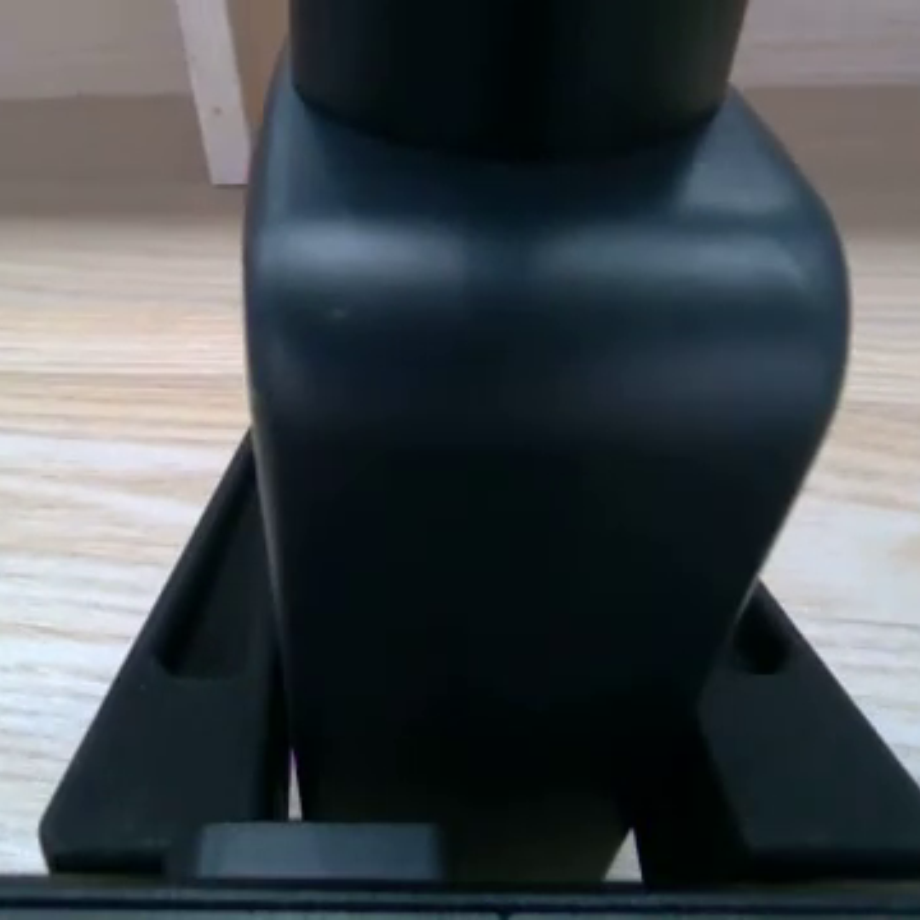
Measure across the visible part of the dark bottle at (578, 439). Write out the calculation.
Real size ~ 3.6 cm
Opposite edges: (256, 439), (819, 439)
Size in pixels = 819 - 256 = 563 px
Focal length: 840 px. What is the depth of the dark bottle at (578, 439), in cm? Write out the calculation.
Depth = focal length * real size / size in pixels = 840 * 3.6 / 563 = 5.4 cm
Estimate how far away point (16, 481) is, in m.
0.218
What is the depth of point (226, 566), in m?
0.093
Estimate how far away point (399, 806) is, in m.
0.083
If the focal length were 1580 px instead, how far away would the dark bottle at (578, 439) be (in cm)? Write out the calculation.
Depth = focal length * real size / size in pixels = 1580 * 3.6 / 563 = 10.1 cm
